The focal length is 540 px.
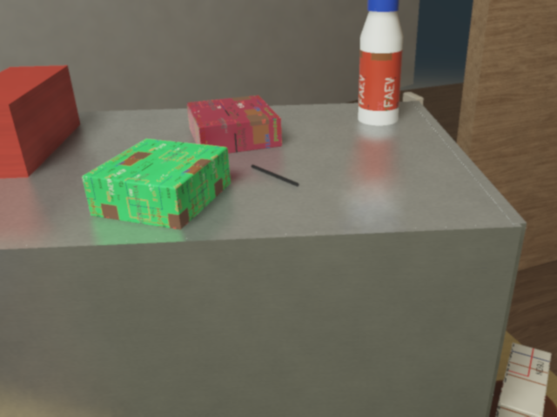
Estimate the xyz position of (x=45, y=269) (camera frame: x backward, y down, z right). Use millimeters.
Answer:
(-365, 41, -153)

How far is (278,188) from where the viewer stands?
0.424 metres

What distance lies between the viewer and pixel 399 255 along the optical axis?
0.364m

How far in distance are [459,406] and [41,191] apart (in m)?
0.377

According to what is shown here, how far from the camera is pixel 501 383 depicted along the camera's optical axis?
27.40 inches

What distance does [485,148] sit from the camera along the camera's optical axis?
2.189m

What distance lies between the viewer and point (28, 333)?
0.389 meters

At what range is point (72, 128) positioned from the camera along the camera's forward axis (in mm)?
565

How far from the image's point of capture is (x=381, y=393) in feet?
1.387

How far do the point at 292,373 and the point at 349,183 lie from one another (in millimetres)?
154

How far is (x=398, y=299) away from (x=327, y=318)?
0.172 feet

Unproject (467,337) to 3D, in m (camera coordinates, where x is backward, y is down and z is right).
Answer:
(-0.398, 0.097, 0.143)

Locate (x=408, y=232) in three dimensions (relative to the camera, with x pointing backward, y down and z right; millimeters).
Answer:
(-356, 16, 87)

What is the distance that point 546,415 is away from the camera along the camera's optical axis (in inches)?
25.91

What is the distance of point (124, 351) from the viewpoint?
1.305ft

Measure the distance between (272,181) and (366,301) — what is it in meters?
0.125
